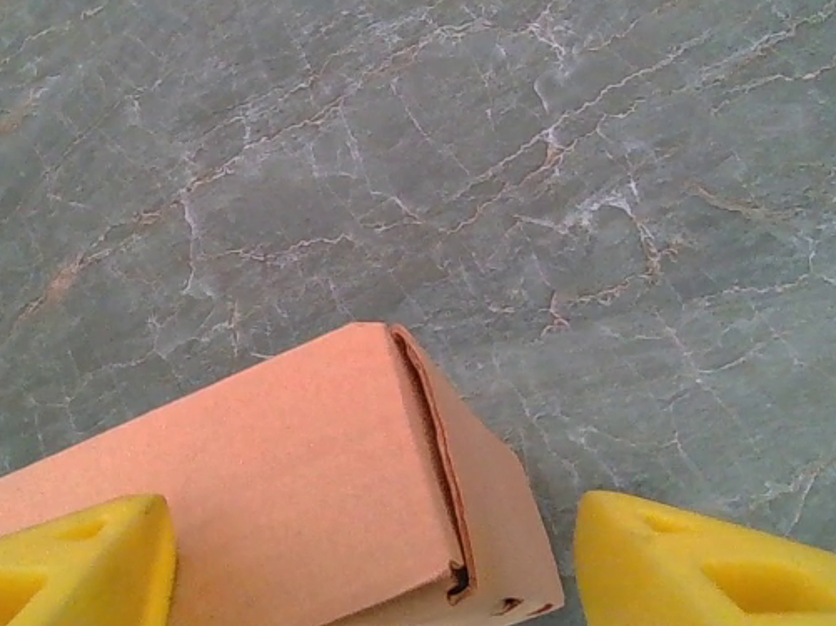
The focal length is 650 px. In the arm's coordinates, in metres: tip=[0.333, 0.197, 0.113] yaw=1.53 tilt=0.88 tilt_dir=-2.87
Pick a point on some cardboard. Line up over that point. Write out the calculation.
Cardboard: pixel (361, 533)
Going straight down, the gripper lands at: (373, 523)
Gap right in the image ≈ 0.001 m
Gap up in the image ≈ -0.001 m
Image right, in the arm's axes = (cos(yaw), sin(yaw)) = (cos(1.53), sin(1.53)) = (0.041, 0.999)
Image up, in the arm's axes = (-sin(yaw), cos(yaw)) = (-0.999, 0.041)
Move = gap right × image right + gap up × image up = 0.001 × (0.041, 0.999) + (-0.001) × (-0.999, 0.041) = (0.001, 0.001) m
New position = tip + move = (0.333, 0.197) + (0.001, 0.001) = (0.334, 0.198) m
Length of the move = √(0.001² + 0.001²) = 0.001 m
Already lined up (within 0.02 m)? 0.001 < 0.02, so yes
